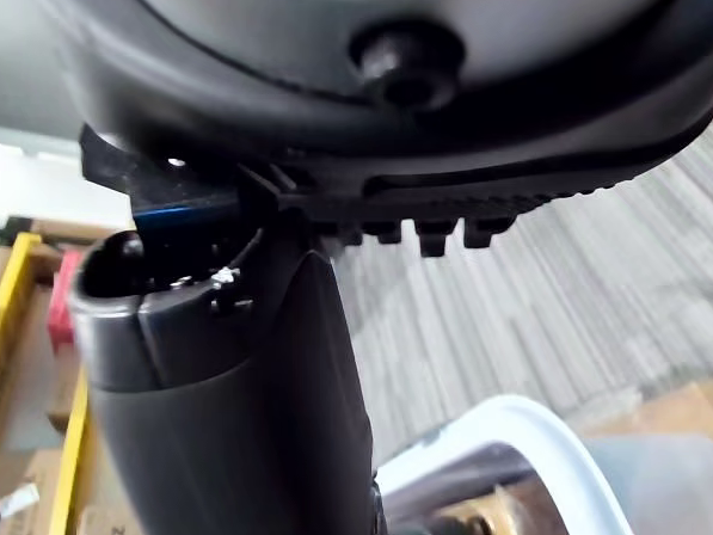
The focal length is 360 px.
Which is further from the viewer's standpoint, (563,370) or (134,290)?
(563,370)

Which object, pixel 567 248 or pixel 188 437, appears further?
pixel 567 248

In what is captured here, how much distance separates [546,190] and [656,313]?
70.3 cm

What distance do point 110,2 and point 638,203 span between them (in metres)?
0.781

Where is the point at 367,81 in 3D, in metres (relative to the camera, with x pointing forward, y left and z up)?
(0.049, -0.001, 0.025)

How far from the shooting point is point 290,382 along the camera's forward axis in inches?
2.69

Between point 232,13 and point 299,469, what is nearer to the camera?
point 232,13

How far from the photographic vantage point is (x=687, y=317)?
0.550 metres

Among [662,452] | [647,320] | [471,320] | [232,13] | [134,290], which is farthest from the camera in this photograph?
[471,320]

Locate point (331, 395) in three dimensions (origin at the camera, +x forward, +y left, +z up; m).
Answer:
(0.078, 0.005, -0.028)

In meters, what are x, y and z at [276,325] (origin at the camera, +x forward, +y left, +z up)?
(0.065, 0.014, -0.010)

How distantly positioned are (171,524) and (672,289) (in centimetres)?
74.3

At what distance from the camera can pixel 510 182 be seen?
6.5 cm

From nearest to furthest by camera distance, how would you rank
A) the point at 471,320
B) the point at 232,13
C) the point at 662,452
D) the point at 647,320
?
the point at 232,13 < the point at 662,452 < the point at 647,320 < the point at 471,320

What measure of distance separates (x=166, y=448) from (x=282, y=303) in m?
0.032

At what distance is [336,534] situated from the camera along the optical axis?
3.36 inches

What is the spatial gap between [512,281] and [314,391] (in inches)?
33.16

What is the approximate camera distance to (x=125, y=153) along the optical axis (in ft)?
0.212

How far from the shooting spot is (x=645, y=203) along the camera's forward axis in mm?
609

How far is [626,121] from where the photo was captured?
0.174 feet

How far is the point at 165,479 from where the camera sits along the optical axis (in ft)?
0.224

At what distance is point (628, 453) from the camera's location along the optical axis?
247 millimetres

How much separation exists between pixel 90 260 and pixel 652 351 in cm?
76.6
